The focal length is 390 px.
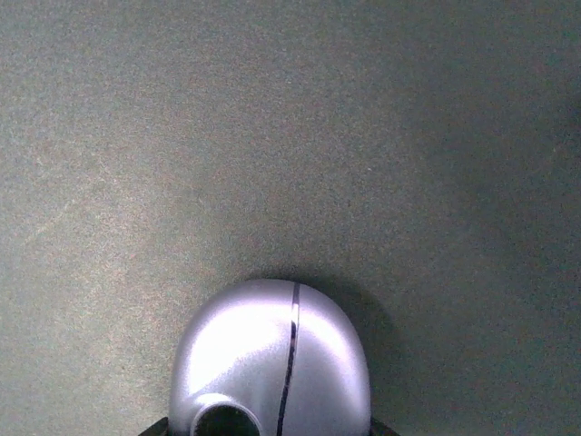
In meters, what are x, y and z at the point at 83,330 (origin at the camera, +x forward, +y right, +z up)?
(0.108, -0.059, -0.032)

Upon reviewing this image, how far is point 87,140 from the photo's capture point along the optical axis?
107 mm

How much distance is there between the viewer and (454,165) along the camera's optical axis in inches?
4.29

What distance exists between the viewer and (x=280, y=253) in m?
0.109

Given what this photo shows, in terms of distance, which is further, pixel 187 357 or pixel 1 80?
pixel 1 80

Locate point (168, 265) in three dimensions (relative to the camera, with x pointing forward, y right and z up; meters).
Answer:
(0.108, -0.034, -0.013)

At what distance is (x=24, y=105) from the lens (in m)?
0.106

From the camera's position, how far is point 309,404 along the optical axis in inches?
3.18

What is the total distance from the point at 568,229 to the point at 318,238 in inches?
2.61

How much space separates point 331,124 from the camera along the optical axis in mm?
108

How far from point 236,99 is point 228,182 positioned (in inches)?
0.90

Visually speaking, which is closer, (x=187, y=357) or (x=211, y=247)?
(x=187, y=357)

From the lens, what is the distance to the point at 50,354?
0.354ft

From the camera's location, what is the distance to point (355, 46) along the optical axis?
10.8cm

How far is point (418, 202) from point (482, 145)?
0.023m

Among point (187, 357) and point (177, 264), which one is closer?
point (187, 357)

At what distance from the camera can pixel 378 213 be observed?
10.9 centimetres

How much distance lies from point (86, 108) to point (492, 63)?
4.40 inches

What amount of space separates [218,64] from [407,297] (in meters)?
0.082

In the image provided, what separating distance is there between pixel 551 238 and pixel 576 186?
0.049ft

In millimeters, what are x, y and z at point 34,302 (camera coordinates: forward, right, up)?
(108, -74, -24)
